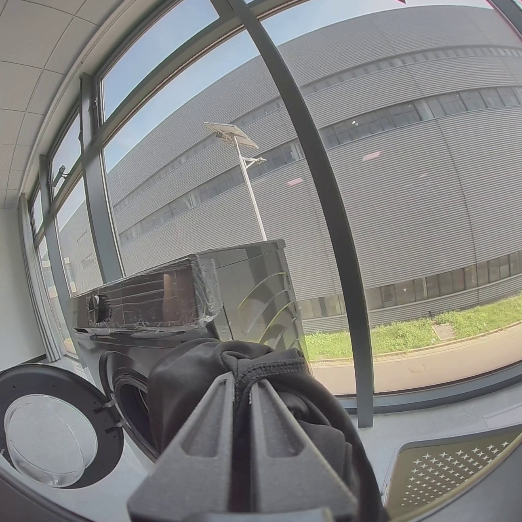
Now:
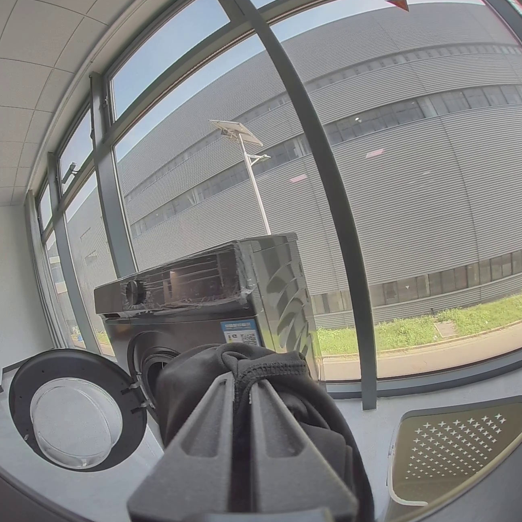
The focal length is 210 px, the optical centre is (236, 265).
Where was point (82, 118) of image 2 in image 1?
[73, 120]
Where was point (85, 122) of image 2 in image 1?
[76, 123]
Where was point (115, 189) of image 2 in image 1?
[102, 193]
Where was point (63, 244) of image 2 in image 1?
[53, 248]
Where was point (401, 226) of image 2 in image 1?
[401, 231]
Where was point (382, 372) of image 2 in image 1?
[379, 382]
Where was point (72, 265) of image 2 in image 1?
[63, 269]
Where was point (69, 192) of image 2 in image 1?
[60, 196]
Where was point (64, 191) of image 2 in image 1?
[54, 194]
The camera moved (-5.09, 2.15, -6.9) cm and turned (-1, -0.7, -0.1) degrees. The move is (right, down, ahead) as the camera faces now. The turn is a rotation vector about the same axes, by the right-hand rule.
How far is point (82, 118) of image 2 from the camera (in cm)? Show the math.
Match in image 1: (73, 120)
Lens distortion: too large to triangulate
Depth ≈ 175.3 cm
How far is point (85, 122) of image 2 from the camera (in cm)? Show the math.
Match in image 1: (76, 123)
Lens distortion: too large to triangulate
Depth ≈ 172.1 cm
